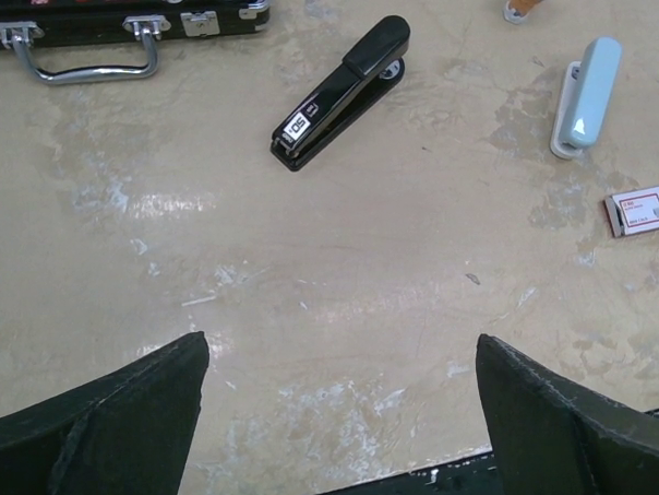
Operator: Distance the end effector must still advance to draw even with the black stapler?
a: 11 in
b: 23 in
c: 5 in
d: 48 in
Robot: a
